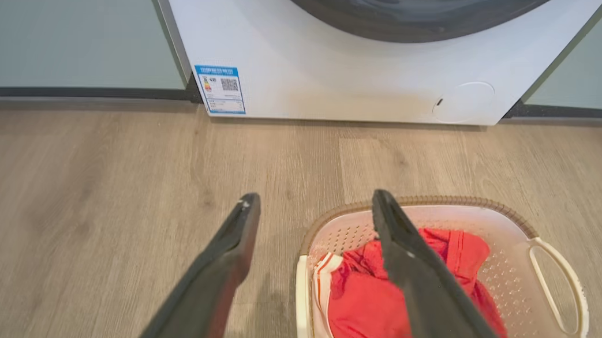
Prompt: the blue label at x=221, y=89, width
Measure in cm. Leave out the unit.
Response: 7

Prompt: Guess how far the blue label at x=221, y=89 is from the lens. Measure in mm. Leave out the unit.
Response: 491

